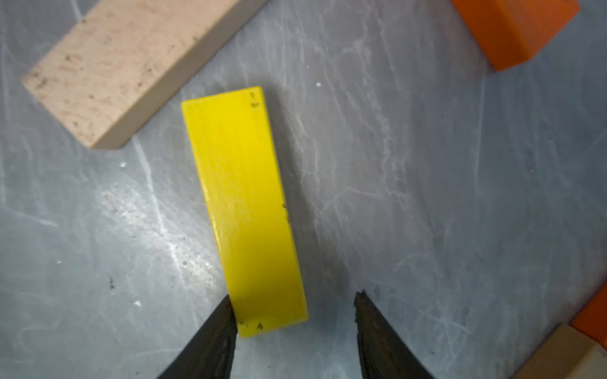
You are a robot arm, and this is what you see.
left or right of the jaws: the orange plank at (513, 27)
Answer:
Hmm, right.
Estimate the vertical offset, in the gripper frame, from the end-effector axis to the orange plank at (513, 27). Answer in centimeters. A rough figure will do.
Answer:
In the gripper's frame, the vertical correction needed to align with the orange plank at (513, 27) is 10 cm up.
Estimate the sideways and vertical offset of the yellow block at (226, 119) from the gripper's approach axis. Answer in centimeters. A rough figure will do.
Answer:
Move 3 cm to the left and 7 cm up.
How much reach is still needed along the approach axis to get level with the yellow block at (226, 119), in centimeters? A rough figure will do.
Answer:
Something like 2 cm.
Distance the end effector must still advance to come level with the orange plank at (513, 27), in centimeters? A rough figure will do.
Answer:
The orange plank at (513, 27): 4 cm.
